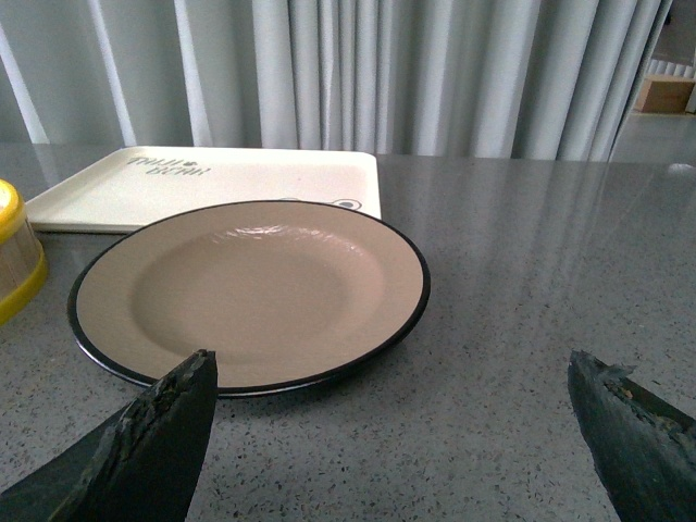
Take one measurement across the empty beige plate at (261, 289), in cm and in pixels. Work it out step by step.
Actual size ~ 21.1 cm
Edge pixels: (69, 314), (430, 283)
Size in the image = sqrt((430 - 69)**2 + (314 - 283)**2) = 362 px
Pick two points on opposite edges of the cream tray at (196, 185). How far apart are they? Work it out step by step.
Actual size ~ 40.4 cm
Edge pixels: (38, 195), (377, 175)
Size in the image = sqrt((377 - 38)**2 + (195 - 175)**2) = 340 px
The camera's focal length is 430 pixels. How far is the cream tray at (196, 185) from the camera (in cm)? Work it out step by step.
Distance = focal length * actual size / size in the image = 430 * 40.4 / 340 = 51.1 cm
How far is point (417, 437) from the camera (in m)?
0.23
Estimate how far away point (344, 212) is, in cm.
36.9
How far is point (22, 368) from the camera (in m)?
0.28
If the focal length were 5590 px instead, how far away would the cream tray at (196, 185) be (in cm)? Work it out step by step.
Distance = focal length * actual size / size in the image = 5590 * 40.4 / 340 = 664.2 cm
